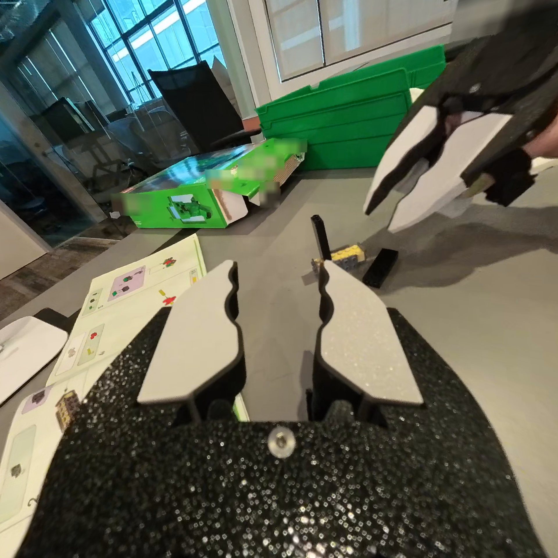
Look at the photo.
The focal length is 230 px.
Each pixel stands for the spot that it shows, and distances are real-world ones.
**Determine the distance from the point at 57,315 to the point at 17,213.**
3697 mm

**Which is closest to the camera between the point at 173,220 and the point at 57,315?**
the point at 57,315

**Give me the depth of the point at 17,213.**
2708 mm

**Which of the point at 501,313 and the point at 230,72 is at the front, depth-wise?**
the point at 501,313

